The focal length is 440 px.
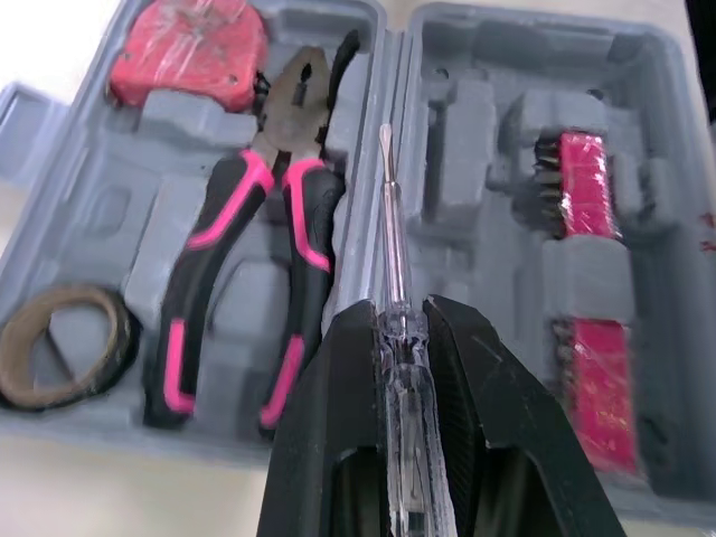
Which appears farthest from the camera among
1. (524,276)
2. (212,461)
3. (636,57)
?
(636,57)

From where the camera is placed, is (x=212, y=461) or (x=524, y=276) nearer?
(x=212, y=461)

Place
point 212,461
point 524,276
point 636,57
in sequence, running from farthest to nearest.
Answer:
1. point 636,57
2. point 524,276
3. point 212,461

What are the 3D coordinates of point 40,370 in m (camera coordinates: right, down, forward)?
(-0.105, 0.033, 0.142)

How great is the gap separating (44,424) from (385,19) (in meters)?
0.20

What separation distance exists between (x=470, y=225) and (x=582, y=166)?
0.05 m

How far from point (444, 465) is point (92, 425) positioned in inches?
4.23

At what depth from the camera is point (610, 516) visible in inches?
2.01

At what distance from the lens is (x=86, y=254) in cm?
16.2

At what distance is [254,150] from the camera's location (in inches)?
6.47

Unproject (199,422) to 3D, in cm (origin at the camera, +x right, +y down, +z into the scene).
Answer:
(-5.1, 4.9, 13.9)

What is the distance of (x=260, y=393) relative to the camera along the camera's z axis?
14.5cm

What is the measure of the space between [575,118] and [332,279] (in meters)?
0.12

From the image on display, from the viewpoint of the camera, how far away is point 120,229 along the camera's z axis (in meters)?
0.17

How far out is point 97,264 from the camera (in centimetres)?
16.0

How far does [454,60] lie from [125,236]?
0.16m

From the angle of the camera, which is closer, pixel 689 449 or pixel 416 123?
pixel 689 449

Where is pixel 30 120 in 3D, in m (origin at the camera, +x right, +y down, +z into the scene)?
(-0.123, -0.056, 0.162)

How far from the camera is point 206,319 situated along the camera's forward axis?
153 mm

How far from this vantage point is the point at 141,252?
0.15 metres

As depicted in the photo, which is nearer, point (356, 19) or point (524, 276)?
point (524, 276)

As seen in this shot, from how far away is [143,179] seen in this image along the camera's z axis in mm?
177

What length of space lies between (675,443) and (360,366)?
0.425ft
